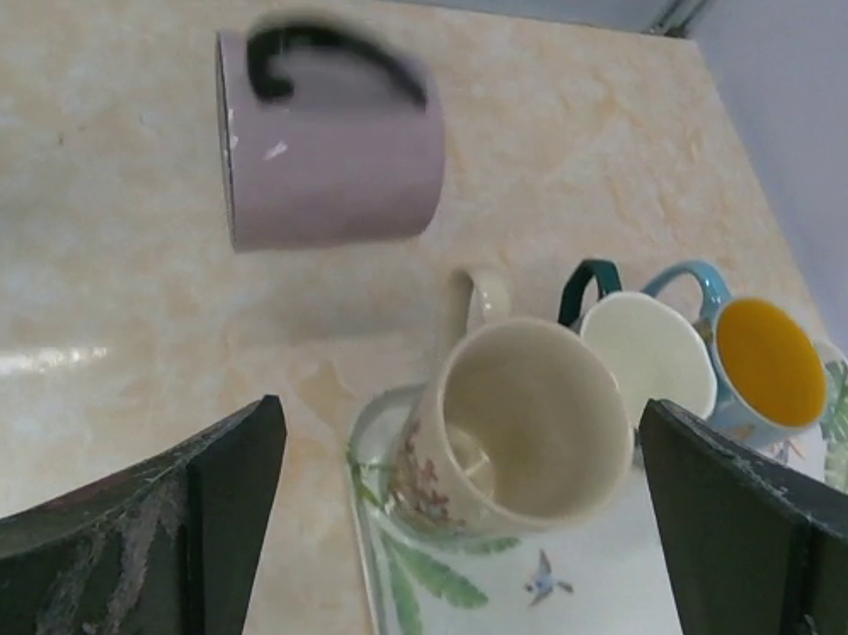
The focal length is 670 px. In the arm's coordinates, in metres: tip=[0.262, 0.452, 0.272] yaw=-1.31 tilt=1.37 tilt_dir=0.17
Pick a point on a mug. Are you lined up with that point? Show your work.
Mug: pixel (511, 446)
Going straight down, the gripper lands at: (276, 563)
Error right in the picture ~ 0.104 m
Error up in the picture ~ 0.058 m
Picture right, in the arm's axes = (cos(yaw), sin(yaw)) = (cos(-1.31), sin(-1.31)) = (0.258, -0.966)
Picture up, in the arm's axes = (-sin(yaw), cos(yaw)) = (0.966, 0.258)
Move = error right * picture right + error up * picture up = 0.104 * (0.258, -0.966) + 0.058 * (0.966, 0.258) = (0.083, -0.085) m
Target = tip + move = (0.262, 0.452) + (0.083, -0.085) = (0.345, 0.367) m
Length of the move = sqrt(0.083**2 + (-0.085)**2) = 0.119 m
Lined up (within 0.02 m)? 0.119 >= 0.02, so no
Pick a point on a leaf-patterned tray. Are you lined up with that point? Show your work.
Leaf-patterned tray: pixel (545, 630)
Going straight down, the gripper lands at: (276, 563)
Error right in the picture ~ 0.157 m
Error up in the picture ~ -0.029 m
Picture right, in the arm's axes = (cos(yaw), sin(yaw)) = (cos(-1.31), sin(-1.31)) = (0.258, -0.966)
Picture up, in the arm's axes = (-sin(yaw), cos(yaw)) = (0.966, 0.258)
Move = error right * picture right + error up * picture up = 0.157 * (0.258, -0.966) + (-0.029) * (0.966, 0.258) = (0.012, -0.159) m
Target = tip + move = (0.262, 0.452) + (0.012, -0.159) = (0.274, 0.293) m
Length of the move = sqrt(0.012**2 + (-0.159)**2) = 0.159 m
Lined up (within 0.02 m)? 0.159 >= 0.02, so no
